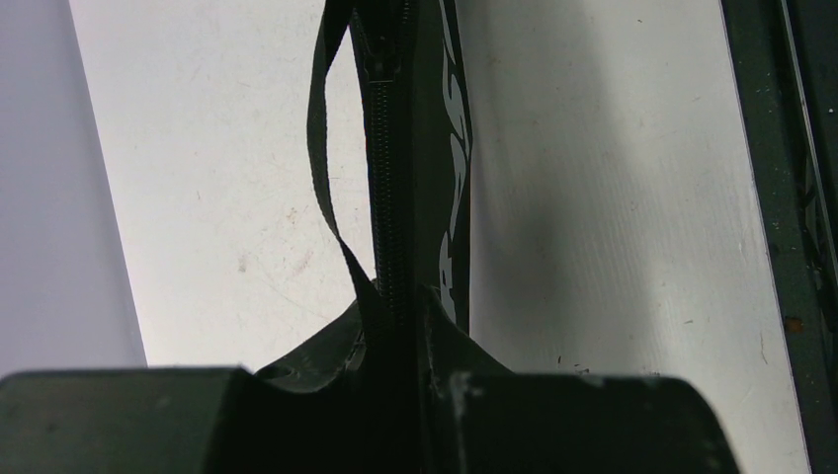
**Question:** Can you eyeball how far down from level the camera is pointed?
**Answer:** 58 deg

